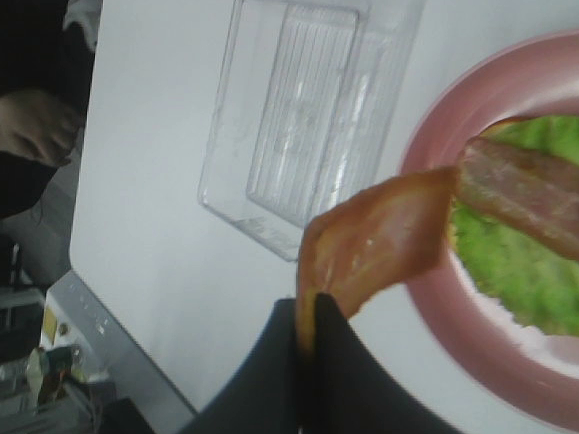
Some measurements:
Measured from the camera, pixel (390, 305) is 14.5 in away.
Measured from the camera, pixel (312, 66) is 16.0 in away.
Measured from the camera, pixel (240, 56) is 18.4 in away.
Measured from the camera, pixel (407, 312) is 14.1 in away.
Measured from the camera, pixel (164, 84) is 22.0 in away.
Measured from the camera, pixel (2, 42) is 33.9 in away.
